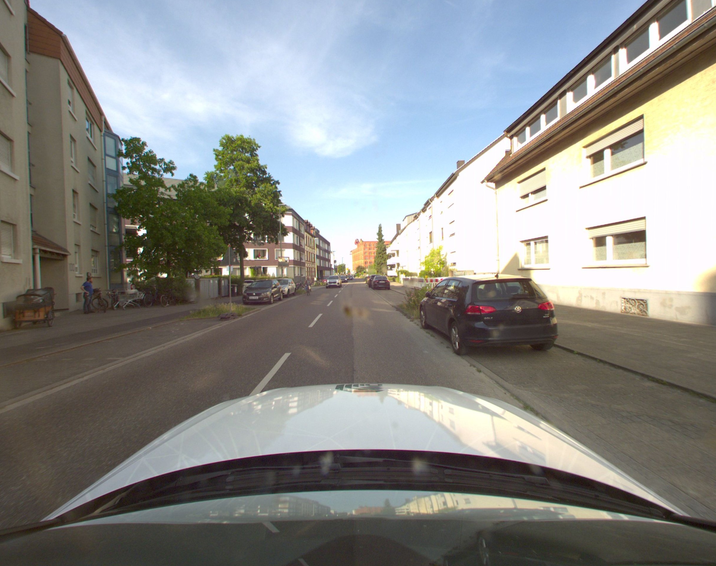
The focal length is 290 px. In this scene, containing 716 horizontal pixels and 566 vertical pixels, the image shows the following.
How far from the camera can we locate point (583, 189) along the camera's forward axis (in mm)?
9767

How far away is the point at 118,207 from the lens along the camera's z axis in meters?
20.6

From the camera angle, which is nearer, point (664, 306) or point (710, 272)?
point (710, 272)

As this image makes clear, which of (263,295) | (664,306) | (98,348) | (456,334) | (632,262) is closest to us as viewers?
(456,334)

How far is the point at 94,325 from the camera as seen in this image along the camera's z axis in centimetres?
962

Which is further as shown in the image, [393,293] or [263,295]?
[393,293]

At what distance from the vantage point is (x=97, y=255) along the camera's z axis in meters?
18.6

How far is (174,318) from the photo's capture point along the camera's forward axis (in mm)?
11267

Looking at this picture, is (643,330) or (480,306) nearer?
(480,306)

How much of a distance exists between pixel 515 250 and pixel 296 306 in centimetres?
1125

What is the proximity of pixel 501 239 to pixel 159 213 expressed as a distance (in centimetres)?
1988

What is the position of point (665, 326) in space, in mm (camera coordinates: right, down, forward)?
(6889, 961, 6550)

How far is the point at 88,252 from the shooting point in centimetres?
1659

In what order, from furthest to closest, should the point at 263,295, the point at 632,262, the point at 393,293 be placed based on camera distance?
the point at 393,293 → the point at 263,295 → the point at 632,262

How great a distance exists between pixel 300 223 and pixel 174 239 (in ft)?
122

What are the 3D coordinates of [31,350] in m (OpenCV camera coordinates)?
(-7.22, 1.46, 6.33)

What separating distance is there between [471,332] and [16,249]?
46.8 ft

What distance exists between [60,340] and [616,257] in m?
15.9

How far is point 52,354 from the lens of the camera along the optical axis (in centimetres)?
612

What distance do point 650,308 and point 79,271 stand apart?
2396 centimetres

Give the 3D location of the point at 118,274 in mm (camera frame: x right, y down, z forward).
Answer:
(-17725, -627, 21065)

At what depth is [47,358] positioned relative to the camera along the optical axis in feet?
19.2

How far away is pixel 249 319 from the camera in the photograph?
10.9 metres
